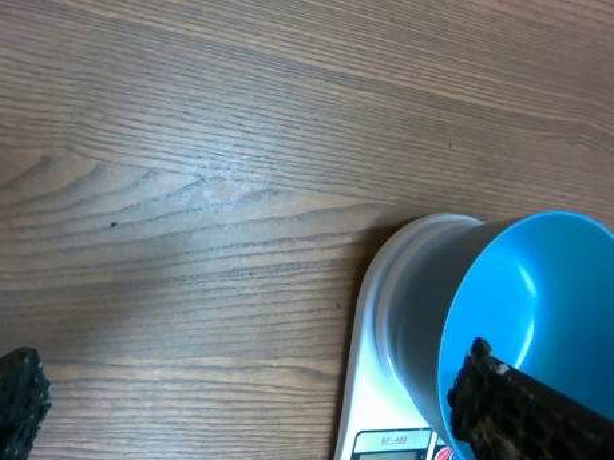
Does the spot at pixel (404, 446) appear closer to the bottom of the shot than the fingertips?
Yes.
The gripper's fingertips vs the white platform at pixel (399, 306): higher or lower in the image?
The gripper's fingertips are lower in the image.
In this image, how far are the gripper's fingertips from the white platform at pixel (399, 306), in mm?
203 millimetres.
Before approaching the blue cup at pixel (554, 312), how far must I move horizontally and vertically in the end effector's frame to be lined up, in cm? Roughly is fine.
The gripper should go 22 centimetres right and 13 centimetres down.
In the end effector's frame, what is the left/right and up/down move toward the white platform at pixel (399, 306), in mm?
It's 89 millimetres right and 99 millimetres down.
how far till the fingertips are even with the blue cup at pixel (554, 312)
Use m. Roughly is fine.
Roughly 0.18 metres ahead of the tips.
